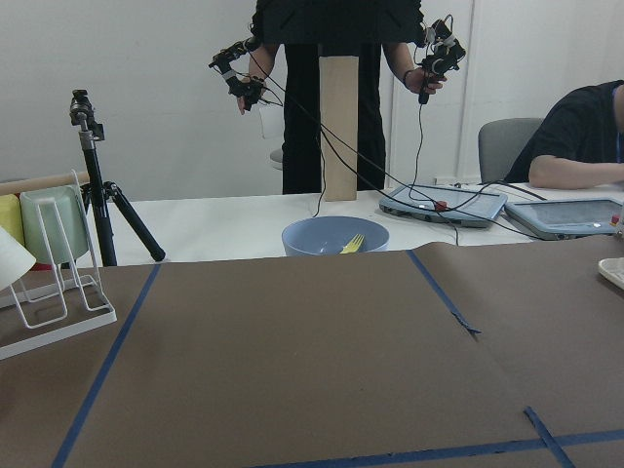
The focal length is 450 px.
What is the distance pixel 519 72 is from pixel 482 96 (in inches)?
9.49

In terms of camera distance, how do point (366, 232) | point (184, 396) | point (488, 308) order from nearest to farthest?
point (184, 396), point (488, 308), point (366, 232)

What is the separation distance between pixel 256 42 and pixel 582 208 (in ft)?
3.075

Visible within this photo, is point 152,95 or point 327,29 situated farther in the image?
point 152,95

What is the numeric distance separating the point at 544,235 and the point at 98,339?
91.4cm

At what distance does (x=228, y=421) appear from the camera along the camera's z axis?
0.401m

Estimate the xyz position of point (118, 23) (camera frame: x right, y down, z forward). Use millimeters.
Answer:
(-942, -1033, 2194)

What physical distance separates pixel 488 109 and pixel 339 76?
1.743 metres

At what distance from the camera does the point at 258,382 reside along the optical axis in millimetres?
448

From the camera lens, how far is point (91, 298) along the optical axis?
1.950ft

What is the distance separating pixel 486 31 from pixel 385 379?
99.57 inches

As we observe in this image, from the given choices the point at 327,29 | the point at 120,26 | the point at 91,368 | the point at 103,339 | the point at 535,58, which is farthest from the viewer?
the point at 535,58

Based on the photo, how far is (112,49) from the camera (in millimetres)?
2231

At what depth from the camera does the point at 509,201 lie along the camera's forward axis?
4.026ft

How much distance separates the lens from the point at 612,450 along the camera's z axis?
0.363m

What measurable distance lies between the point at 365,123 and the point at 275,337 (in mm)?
1214

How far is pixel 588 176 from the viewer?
52.91 inches

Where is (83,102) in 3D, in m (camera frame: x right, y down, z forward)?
(-0.386, -0.226, 0.763)

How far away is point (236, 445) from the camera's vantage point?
377 millimetres

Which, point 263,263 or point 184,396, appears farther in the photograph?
point 263,263

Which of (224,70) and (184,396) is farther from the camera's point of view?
(224,70)

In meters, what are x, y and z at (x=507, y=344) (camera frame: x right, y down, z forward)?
(0.215, 0.119, 0.499)

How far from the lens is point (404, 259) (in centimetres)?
70.6
